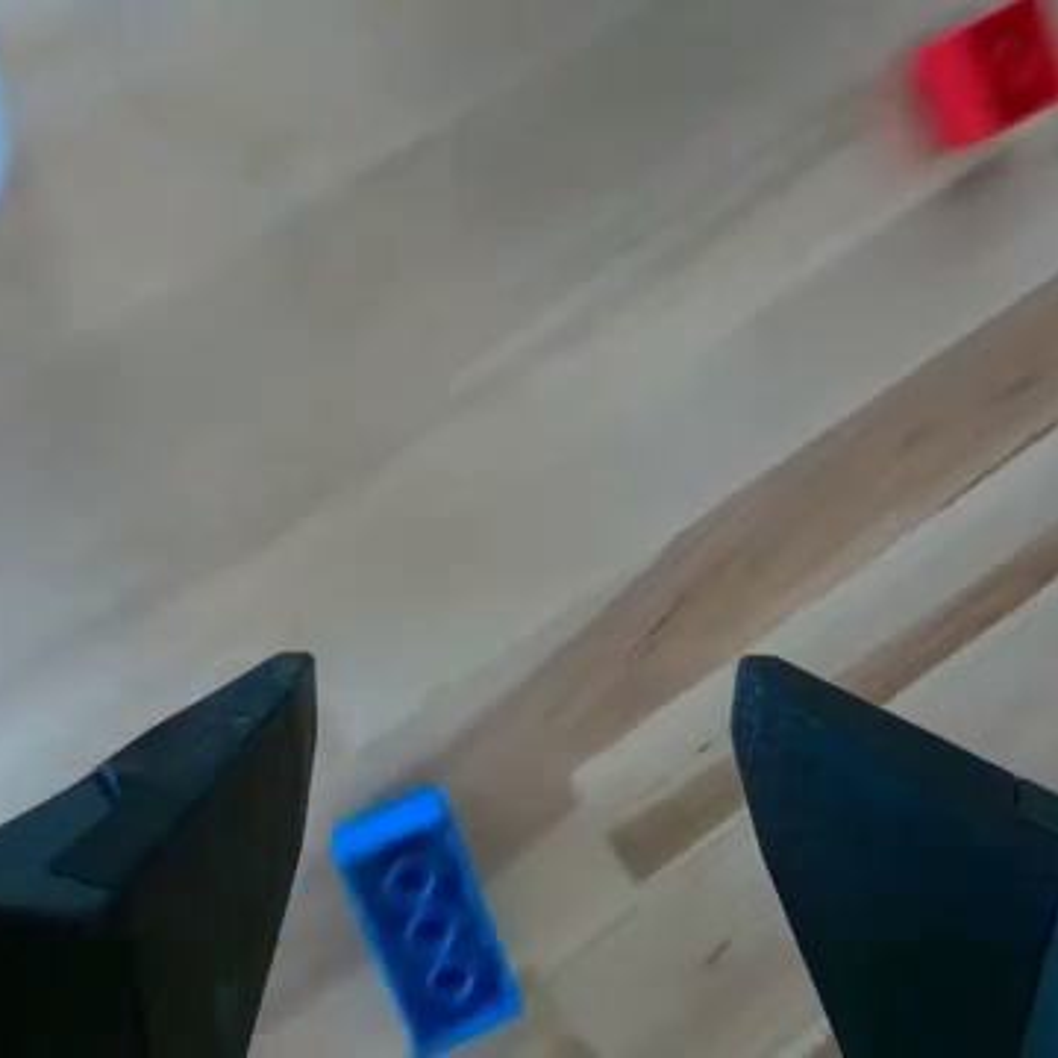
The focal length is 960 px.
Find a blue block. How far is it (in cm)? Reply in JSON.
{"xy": [401, 856], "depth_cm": 25.5}
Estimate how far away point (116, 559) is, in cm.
24.8
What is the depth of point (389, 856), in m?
0.255
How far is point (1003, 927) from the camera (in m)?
0.063
